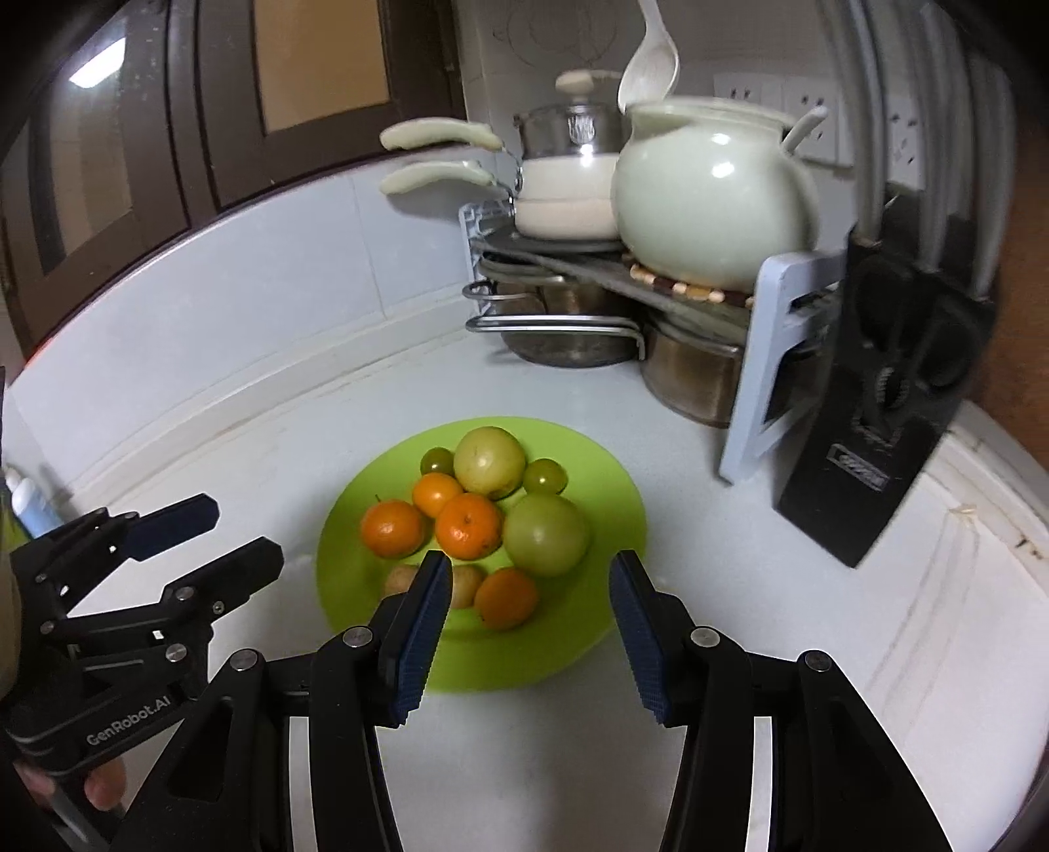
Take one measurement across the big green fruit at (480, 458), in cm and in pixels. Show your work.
Real size ≈ 4.8 cm
Opposite edges: (455, 450), (522, 472)
Size in pixels = √((522 - 455)² + (472 - 450)²) = 71 px
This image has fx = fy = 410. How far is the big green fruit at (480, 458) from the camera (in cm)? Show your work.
Distance = focal length · real size / size in pixels = 410 · 4.8 / 71 = 27.7 cm
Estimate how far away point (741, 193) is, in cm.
17.2
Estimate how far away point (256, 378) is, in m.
0.416
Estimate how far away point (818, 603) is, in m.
0.195
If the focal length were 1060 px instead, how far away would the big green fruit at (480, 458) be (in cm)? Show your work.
Distance = focal length · real size / size in pixels = 1060 · 4.8 / 71 = 71.7 cm
